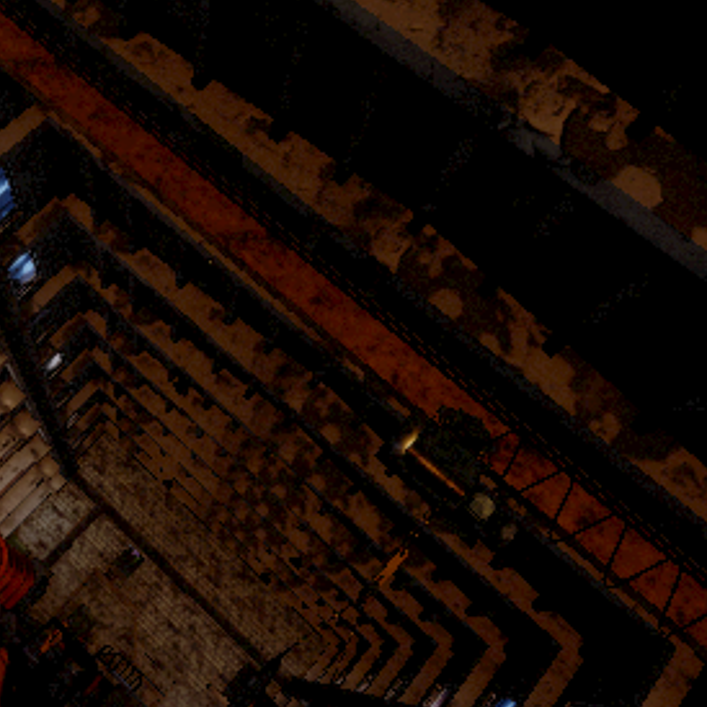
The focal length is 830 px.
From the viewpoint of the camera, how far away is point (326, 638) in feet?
152

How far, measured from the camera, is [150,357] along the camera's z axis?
3074cm

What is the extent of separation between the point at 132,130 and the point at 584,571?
12.1 metres

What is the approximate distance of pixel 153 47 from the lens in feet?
46.5

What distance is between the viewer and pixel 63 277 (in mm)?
26263

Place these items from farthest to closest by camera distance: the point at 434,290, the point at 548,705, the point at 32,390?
the point at 32,390
the point at 548,705
the point at 434,290

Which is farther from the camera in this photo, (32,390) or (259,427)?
(32,390)

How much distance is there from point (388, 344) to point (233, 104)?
532 cm

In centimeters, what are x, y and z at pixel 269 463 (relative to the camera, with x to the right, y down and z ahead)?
(-327, 395, 3059)

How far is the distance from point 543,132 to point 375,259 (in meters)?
4.61

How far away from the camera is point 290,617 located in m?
46.6

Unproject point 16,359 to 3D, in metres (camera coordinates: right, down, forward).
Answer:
(-11.22, 0.23, 25.88)

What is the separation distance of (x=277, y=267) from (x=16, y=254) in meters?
12.6

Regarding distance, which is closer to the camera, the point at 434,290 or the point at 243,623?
the point at 434,290

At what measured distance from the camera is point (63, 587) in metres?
44.0

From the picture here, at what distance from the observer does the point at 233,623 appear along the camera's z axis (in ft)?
150

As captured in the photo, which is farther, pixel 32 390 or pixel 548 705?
pixel 32 390

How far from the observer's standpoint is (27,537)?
44298 mm

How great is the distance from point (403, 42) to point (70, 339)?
78.3 ft

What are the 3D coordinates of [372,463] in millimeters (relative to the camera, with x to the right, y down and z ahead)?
(290, 2760, 22124)

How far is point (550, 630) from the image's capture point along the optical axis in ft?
71.7

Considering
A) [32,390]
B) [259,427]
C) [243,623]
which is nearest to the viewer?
[259,427]

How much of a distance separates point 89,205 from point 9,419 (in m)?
14.1
